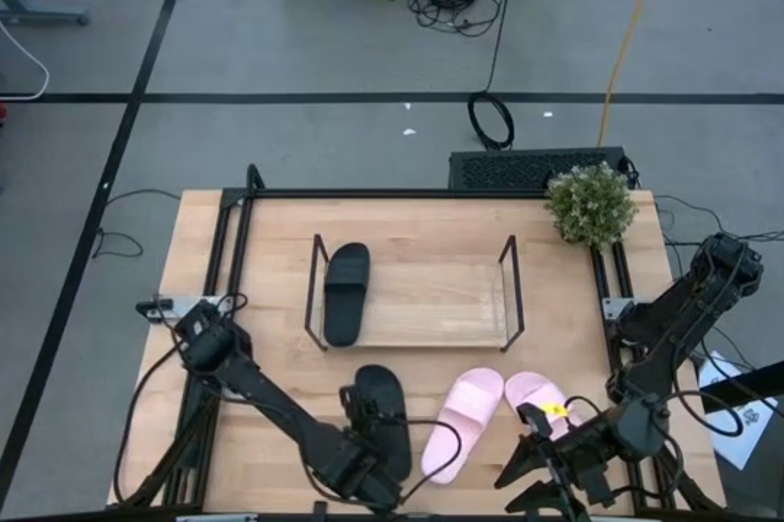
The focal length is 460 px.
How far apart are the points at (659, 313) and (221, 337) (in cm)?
75.2
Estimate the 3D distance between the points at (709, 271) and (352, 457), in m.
0.562
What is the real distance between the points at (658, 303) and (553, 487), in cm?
39.9
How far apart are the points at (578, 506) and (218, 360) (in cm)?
54.4
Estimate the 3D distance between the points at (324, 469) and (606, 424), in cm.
37.9
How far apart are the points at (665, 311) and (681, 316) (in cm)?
20.0
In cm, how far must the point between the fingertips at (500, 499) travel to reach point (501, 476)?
2.9
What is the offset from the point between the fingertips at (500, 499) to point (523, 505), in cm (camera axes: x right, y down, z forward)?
3.0, 0.6, -0.3
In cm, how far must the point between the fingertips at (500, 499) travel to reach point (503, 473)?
3.2
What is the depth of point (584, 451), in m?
0.585
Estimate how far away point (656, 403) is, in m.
0.565
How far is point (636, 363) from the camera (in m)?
0.656
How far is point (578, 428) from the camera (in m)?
0.634
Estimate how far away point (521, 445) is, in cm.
63.0
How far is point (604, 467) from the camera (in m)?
0.606
